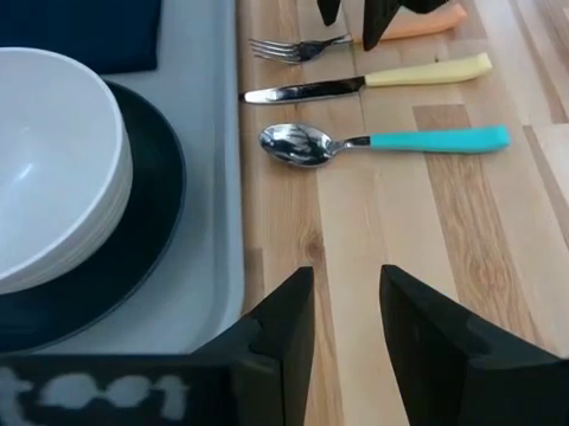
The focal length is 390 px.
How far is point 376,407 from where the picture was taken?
0.752 ft

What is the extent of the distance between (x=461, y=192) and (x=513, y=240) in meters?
0.05

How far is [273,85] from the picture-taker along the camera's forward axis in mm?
333

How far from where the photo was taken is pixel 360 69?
33.8 centimetres

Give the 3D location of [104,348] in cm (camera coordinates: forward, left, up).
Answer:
(24.9, 11.2, -8.5)

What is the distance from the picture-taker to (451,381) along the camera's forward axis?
6.3cm

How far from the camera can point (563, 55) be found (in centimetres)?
33.9

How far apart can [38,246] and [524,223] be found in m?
0.34

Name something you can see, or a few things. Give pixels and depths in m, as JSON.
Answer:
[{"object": "dark round plate", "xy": [161, 201], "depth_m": 0.259}]

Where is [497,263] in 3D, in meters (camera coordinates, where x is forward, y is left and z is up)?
(0.261, -0.152, -0.036)

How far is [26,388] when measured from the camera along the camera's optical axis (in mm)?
37

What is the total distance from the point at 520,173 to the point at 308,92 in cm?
18.5

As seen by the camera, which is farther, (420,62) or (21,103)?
(420,62)

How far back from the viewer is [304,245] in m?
0.27

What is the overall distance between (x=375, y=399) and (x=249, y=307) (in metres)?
0.10

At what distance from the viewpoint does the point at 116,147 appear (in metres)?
0.21

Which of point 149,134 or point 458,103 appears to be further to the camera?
point 458,103

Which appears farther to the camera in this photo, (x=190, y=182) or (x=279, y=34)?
(x=279, y=34)
